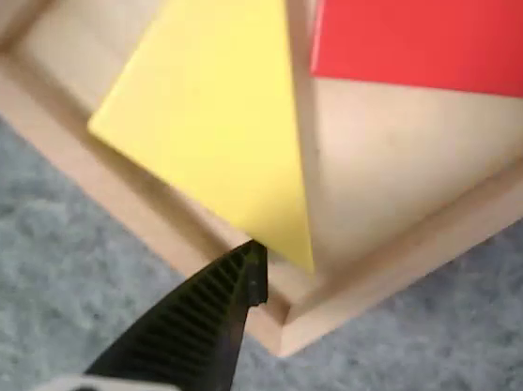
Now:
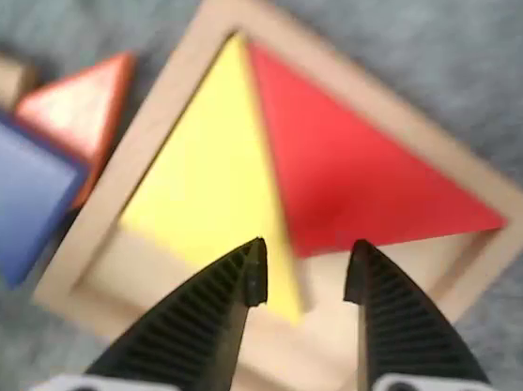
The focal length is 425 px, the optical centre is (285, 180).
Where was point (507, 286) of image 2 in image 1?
out of view
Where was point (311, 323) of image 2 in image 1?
[357, 116]
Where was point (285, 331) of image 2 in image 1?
[319, 123]
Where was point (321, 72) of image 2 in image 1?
out of view
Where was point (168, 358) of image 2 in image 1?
on the gripper
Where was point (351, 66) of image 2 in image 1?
out of view
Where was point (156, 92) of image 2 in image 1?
out of view
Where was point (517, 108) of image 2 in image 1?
out of view
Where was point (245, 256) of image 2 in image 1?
on the gripper
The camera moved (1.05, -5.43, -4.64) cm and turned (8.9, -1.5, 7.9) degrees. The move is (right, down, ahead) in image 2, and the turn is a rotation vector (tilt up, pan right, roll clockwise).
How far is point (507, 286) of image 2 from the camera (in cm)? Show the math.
Match in image 1: out of view, so can't triangulate
Depth ≈ 15.4 cm
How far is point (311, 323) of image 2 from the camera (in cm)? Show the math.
Match in image 1: (357, 116)
Lens distortion: small
Corrected for the turn = (357, 116) rotated by (-8.9, 1.5, -7.9) degrees = (363, 172)
Parallax in y = 172 - 323 = -151 px
Pixels from centre = 172 - 180 = -8 px
Depth = (focal length * move down - pixels from centre * move ahead) / parallax = (425 * (-5.43) - (-8) * (-4.64)) / (-151) = (-2307.75 - 37.12) / (-151) = -2344.87 / (-151) = 15.5 cm
